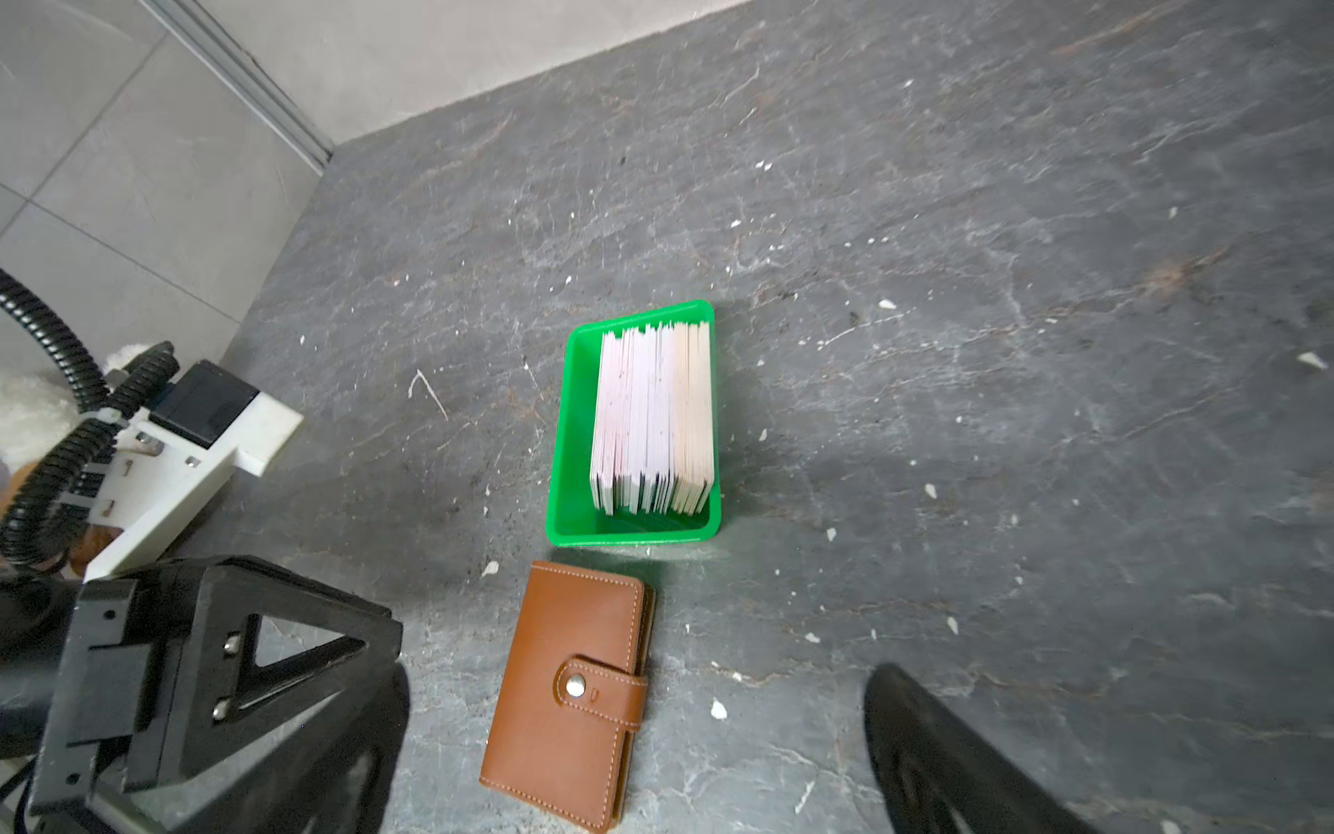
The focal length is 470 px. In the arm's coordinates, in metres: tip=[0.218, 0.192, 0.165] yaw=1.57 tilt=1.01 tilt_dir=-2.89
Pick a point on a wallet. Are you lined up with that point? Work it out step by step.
Wallet: at (567, 719)
Going straight down, the gripper lands at: (755, 683)
Offset right in the picture ≈ -0.092 m
Offset up in the picture ≈ -0.013 m
Picture right, in the arm's axes = (cos(yaw), sin(yaw)) = (cos(1.57), sin(1.57)) = (0.001, 1.000)
Picture up, in the arm's axes = (-sin(yaw), cos(yaw)) = (-1.000, 0.001)
Move = offset right · picture right + offset up · picture up = -0.092 · (0.001, 1.000) + (-0.013) · (-1.000, 0.001) = (0.013, -0.092) m
New position = tip + move = (0.218, 0.192) + (0.013, -0.092) = (0.231, 0.100) m
Length of the move = √(0.013² + (-0.092)²) = 0.093 m
Lined up (within 0.02 m)? 0.093 ≥ 0.02, so no
